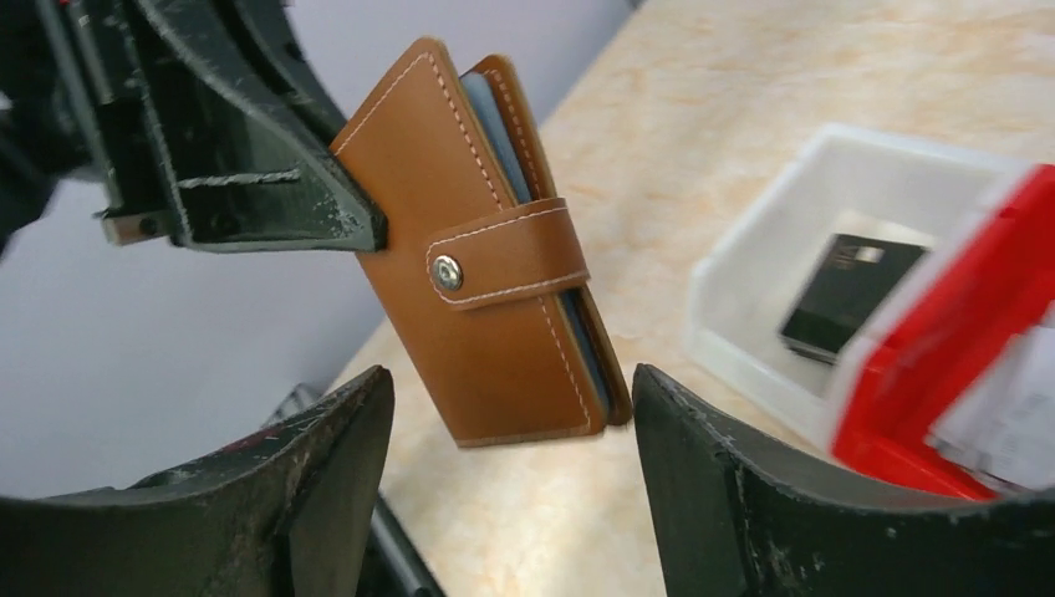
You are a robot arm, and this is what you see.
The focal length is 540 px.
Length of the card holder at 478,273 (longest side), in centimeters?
10.5cm

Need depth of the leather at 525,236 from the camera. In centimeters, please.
12.6cm

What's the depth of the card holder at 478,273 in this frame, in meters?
0.137m

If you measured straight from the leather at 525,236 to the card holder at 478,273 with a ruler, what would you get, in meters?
0.018m

